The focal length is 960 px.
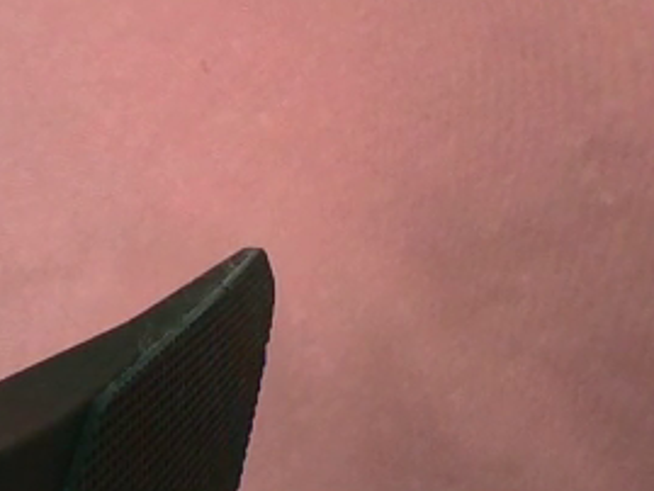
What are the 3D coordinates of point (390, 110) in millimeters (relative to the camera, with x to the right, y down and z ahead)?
(13, -29, 202)

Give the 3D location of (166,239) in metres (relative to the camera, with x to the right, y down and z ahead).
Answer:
(-0.035, -0.002, 0.220)

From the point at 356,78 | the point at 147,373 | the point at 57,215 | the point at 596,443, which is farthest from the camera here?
the point at 57,215

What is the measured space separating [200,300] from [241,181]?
0.09 m

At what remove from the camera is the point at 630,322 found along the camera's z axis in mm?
182

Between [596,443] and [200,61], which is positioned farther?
[200,61]

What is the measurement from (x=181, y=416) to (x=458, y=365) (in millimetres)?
93

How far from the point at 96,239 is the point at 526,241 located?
3.86 inches

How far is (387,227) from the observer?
20.1cm

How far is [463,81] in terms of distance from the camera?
0.644 ft

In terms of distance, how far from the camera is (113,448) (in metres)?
0.09

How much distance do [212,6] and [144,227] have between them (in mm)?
52

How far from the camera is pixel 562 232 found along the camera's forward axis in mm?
188

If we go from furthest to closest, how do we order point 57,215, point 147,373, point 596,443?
point 57,215
point 596,443
point 147,373

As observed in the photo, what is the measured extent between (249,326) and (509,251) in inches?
2.76

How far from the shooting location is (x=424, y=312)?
0.649 feet

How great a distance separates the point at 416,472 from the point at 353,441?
0.01 metres

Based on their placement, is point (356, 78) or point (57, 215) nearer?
point (356, 78)

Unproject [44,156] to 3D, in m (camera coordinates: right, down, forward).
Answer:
(-0.064, -0.021, 0.232)

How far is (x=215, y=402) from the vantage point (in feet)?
0.41

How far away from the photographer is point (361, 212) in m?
0.20

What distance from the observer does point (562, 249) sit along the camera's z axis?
0.19 metres

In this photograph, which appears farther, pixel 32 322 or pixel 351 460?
pixel 32 322
